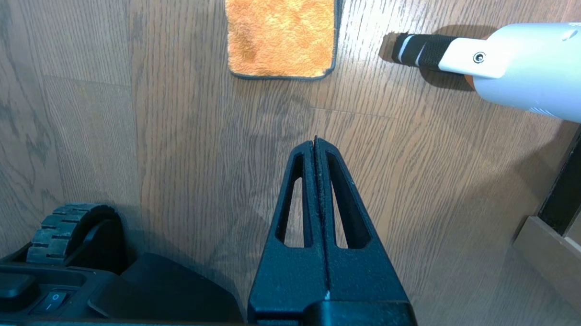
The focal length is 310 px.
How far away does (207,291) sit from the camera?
507 mm

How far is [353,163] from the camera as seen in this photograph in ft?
1.509

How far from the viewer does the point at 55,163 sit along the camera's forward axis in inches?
18.86

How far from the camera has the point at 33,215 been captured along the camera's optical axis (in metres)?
0.520

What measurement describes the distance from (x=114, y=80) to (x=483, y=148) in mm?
537

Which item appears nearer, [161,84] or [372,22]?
[372,22]

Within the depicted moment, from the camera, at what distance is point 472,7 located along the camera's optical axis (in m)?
0.379

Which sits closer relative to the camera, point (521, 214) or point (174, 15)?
point (174, 15)

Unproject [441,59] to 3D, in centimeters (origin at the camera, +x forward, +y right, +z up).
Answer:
(30.4, 15.0, 10.3)

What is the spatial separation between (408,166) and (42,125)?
55.3 centimetres

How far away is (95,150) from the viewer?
46.7 centimetres

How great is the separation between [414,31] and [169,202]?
0.436 meters

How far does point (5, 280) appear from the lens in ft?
1.056

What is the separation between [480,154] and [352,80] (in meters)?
0.224

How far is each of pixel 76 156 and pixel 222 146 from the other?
23.5cm

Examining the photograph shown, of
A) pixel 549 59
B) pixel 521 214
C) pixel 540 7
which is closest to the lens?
pixel 549 59

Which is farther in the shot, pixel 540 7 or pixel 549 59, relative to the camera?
pixel 540 7

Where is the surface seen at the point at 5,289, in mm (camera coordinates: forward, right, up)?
(309, -291, -130)

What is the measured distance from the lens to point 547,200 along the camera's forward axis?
472 mm

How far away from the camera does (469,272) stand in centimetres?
53.4

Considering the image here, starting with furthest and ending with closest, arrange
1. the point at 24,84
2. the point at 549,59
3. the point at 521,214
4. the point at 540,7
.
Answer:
1. the point at 521,214
2. the point at 24,84
3. the point at 540,7
4. the point at 549,59

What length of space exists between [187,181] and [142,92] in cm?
14.7

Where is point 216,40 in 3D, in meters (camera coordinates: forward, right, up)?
(0.400, -0.098, 0.161)
